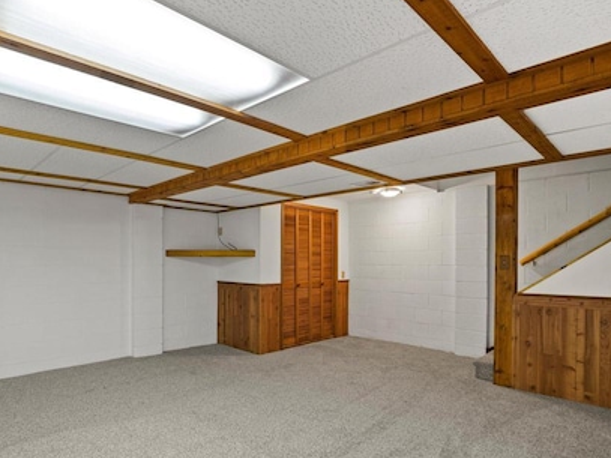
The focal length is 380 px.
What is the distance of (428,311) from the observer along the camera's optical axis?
5567mm

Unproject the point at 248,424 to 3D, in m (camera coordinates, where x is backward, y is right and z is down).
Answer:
(-2.80, -0.46, 1.52)

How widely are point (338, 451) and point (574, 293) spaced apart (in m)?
2.61

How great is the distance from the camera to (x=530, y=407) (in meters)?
3.34

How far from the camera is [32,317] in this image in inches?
153

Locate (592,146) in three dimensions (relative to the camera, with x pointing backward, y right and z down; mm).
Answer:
(-3036, 2033, -579)

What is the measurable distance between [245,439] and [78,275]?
3.09 meters

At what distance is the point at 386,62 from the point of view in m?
1.68

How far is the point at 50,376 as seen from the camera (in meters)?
3.74

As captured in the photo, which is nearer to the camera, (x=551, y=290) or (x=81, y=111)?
(x=81, y=111)

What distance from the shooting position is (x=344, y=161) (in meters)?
3.12

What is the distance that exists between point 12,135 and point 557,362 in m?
4.79

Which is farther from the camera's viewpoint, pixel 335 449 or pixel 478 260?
pixel 478 260

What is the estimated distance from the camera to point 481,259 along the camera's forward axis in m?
5.20

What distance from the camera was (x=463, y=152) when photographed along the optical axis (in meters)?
3.01

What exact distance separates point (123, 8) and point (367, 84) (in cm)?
109

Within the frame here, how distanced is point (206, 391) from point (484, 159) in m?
3.21

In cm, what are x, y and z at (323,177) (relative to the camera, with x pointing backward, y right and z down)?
(-372, 14, -48)

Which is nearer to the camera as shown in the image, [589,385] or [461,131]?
[461,131]

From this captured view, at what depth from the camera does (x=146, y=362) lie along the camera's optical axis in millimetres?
4409

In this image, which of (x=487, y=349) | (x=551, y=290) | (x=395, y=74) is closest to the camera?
(x=395, y=74)

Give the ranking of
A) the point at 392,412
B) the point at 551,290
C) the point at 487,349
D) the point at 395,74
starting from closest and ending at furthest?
1. the point at 395,74
2. the point at 392,412
3. the point at 551,290
4. the point at 487,349

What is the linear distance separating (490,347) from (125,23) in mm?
5440
